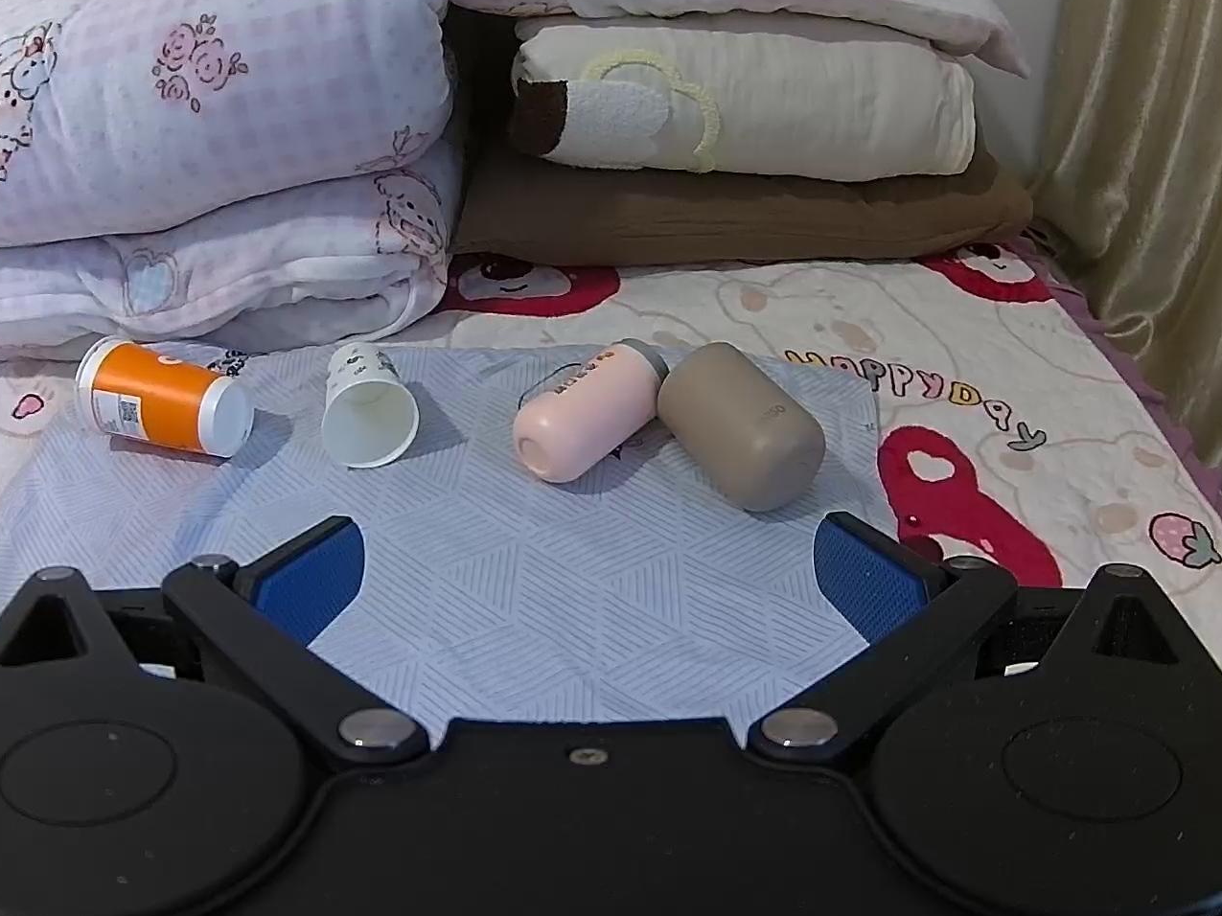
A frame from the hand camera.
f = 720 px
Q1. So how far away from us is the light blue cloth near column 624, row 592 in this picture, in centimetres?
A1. Roughly 42.3 centimetres.

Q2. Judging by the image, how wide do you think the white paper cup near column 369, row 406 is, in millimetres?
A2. Roughly 64 millimetres.

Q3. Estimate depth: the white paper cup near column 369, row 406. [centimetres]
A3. Roughly 48.1 centimetres.

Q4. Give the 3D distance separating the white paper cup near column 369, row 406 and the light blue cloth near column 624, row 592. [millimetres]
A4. Roughly 213 millimetres.

